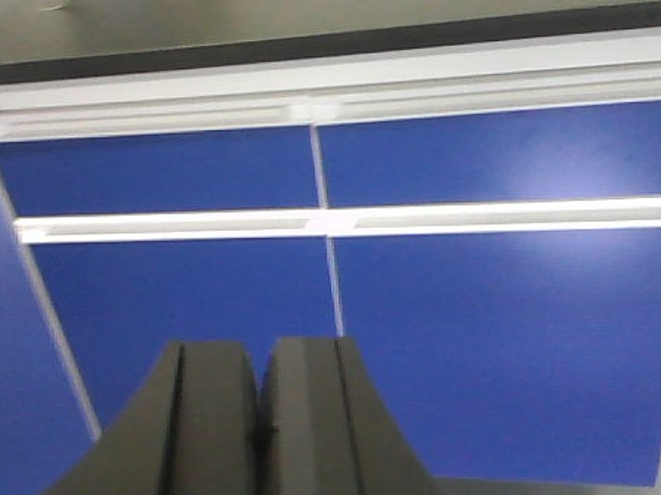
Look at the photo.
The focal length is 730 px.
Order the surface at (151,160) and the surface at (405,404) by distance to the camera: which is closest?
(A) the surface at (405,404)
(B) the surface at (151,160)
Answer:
B
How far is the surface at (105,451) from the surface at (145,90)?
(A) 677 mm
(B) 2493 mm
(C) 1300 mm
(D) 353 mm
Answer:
A
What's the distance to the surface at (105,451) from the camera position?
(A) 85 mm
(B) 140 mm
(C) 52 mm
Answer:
A
